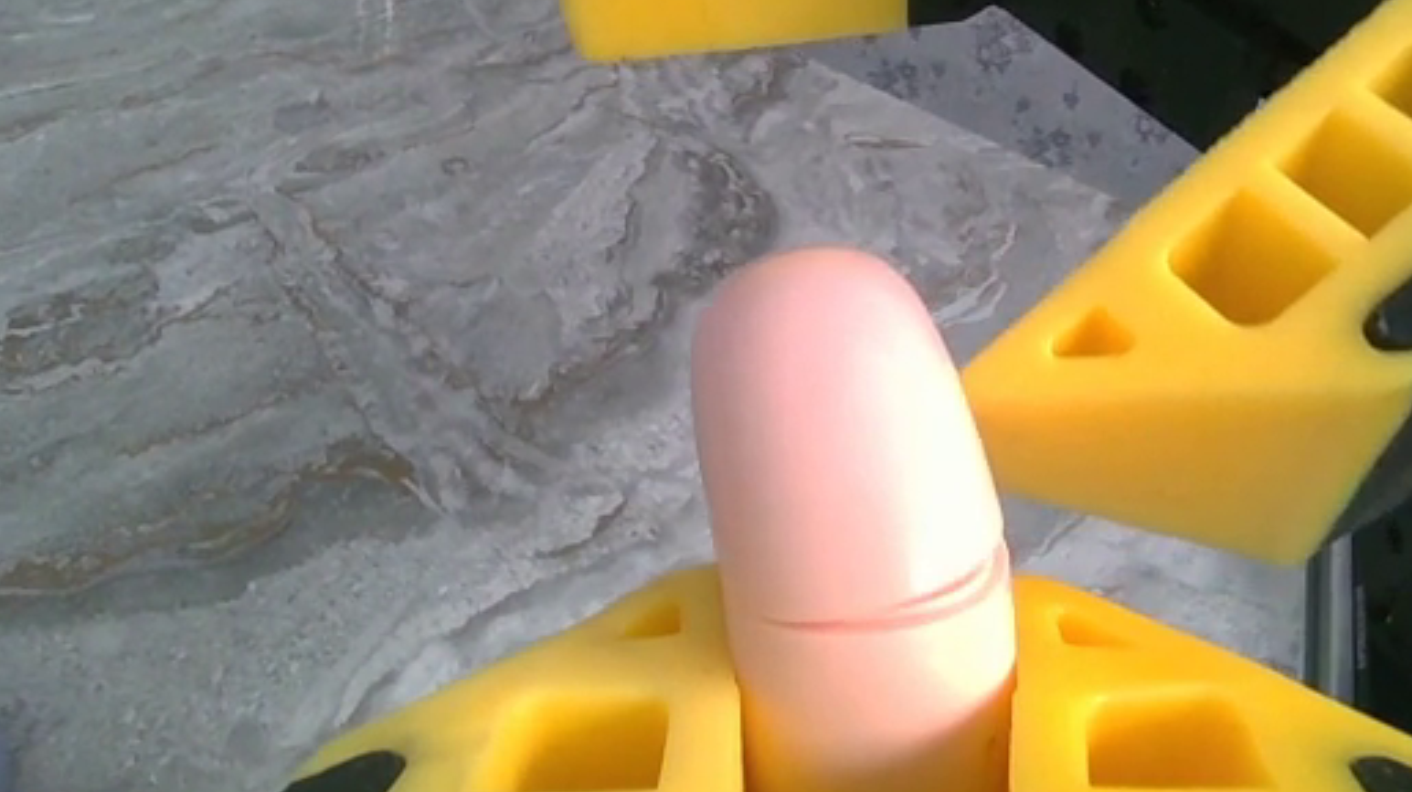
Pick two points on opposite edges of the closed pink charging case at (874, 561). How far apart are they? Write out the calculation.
Actual size ≈ 1.9 cm
Endpoints: (723, 584), (1005, 542)
Size in the image = √((1005 − 723)² + (584 − 542)²) = 285 px
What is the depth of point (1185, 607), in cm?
44.2
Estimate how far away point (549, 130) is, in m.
0.557
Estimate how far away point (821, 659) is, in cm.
6.5
